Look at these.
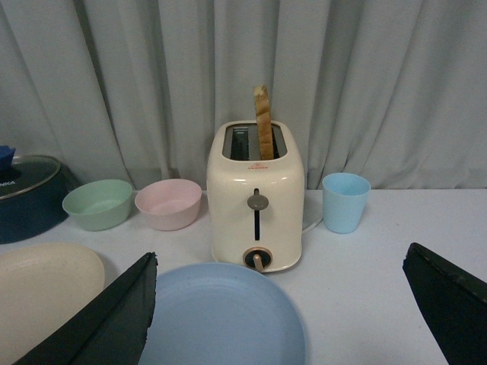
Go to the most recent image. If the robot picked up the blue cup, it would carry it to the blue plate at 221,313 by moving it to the left in the frame.
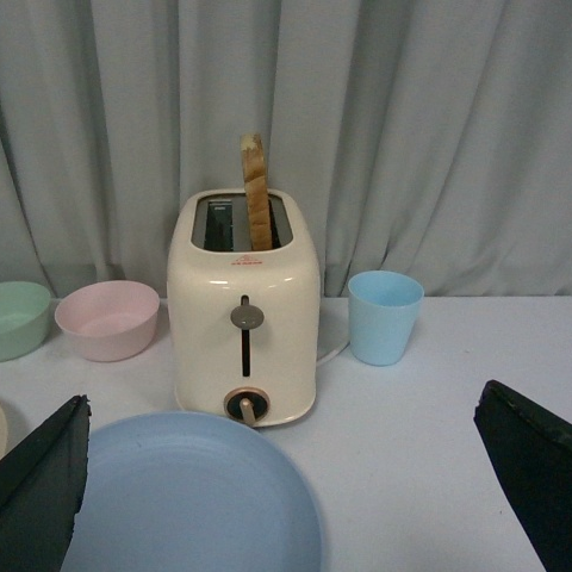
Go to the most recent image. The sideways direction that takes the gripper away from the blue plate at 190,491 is right.
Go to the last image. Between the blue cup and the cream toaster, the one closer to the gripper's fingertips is the cream toaster.
